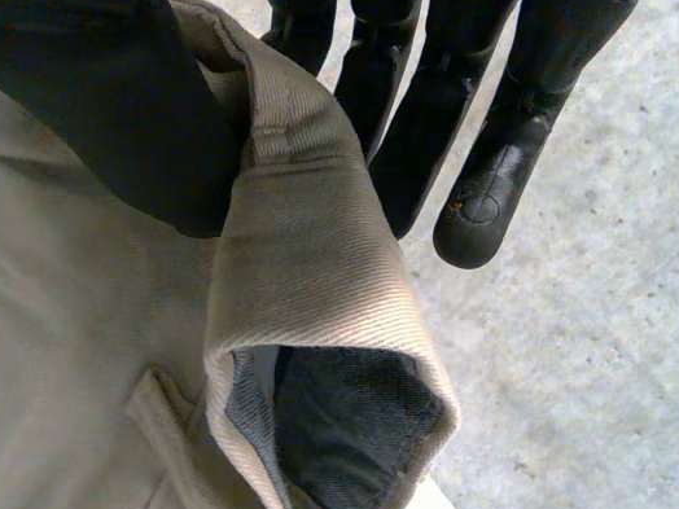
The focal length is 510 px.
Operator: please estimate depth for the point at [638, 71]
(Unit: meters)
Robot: About 0.649 meters from the camera.
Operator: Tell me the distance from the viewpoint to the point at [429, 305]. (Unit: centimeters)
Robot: That's 71.6 centimeters.
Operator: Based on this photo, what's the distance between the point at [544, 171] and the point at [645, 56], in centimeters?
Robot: Close to 18.0 centimeters.
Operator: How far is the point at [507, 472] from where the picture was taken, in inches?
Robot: Roughly 26.7 inches.
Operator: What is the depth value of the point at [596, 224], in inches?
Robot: Its depth is about 25.9 inches.
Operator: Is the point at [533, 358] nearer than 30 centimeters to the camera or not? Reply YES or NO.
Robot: NO
